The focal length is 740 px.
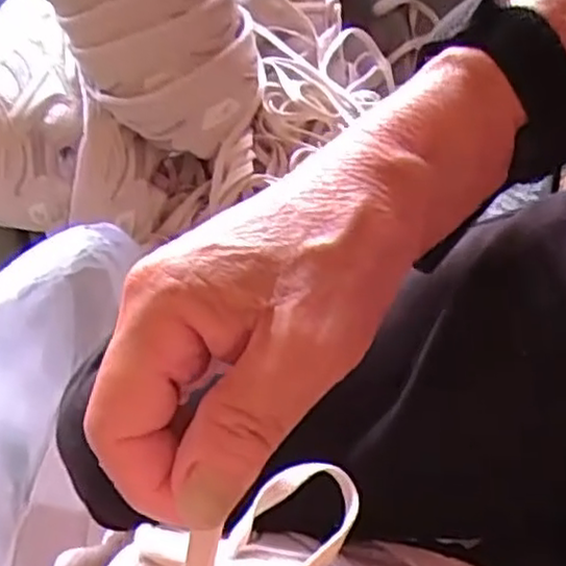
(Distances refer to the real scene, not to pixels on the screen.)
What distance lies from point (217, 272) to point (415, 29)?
0.711 meters

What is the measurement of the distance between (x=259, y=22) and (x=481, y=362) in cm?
46.6

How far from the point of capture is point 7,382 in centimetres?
61.3

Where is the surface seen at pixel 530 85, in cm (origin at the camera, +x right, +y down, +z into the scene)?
(7.4, -5.9, 22.1)

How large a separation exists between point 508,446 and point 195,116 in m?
0.400

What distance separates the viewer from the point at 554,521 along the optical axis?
284 mm

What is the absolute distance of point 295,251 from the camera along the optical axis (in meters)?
0.193

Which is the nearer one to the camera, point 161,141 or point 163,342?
point 163,342

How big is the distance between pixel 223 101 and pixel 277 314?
44.2 centimetres

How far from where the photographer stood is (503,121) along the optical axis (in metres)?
0.220

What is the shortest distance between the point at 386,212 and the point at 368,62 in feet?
1.957

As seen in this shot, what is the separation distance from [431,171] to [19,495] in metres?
0.536

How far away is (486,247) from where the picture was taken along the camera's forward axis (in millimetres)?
300

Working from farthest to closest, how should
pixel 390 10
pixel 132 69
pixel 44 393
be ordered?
pixel 390 10 > pixel 44 393 > pixel 132 69

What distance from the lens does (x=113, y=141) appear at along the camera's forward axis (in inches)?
24.77

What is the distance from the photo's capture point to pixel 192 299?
191 millimetres

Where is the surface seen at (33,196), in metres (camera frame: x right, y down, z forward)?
(-0.220, -0.077, 0.653)

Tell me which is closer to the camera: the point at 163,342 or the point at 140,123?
the point at 163,342

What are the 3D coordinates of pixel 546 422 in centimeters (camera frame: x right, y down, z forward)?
(10.3, 5.5, 29.2)

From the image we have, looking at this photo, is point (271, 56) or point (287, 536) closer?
point (287, 536)

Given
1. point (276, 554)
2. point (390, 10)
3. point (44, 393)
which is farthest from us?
point (390, 10)

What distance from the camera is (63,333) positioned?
25.00 inches

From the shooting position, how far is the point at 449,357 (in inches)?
11.67
